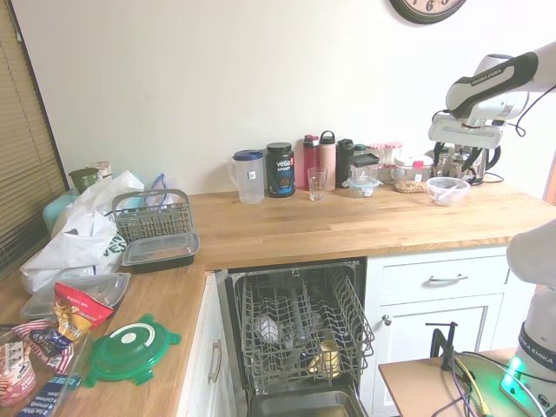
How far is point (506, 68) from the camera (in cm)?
69.8
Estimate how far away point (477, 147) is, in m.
1.022
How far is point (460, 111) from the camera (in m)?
0.829
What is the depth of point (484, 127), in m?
0.964
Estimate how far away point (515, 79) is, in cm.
67.8
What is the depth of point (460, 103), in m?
0.820
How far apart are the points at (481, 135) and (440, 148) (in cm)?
11.2
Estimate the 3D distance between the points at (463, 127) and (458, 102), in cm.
18.1
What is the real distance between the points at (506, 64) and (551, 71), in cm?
8.6
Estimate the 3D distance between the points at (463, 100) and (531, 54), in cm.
16.8
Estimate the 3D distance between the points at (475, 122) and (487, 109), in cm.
13.1
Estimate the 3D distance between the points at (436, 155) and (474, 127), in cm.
13.4
